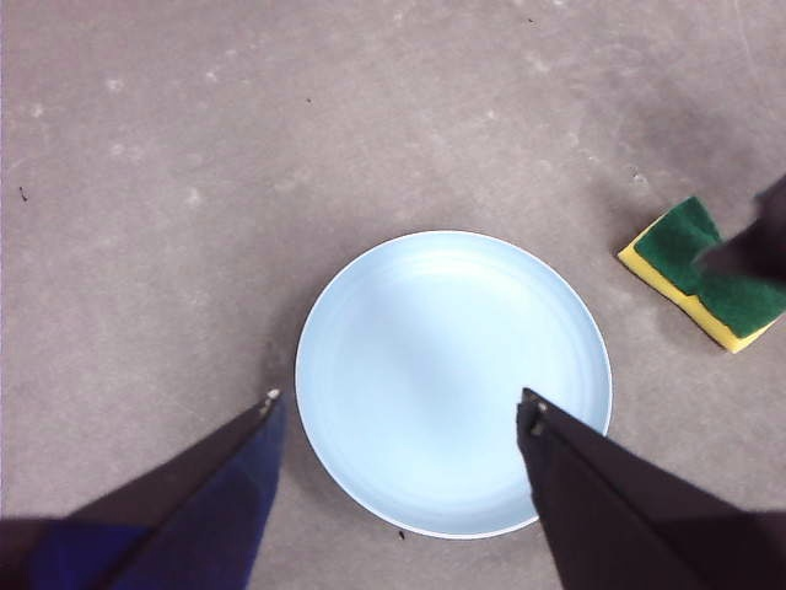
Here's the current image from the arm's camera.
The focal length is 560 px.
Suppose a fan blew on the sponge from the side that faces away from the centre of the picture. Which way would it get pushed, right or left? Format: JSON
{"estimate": "left"}
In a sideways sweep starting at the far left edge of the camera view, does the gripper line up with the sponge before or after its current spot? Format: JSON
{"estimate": "after"}
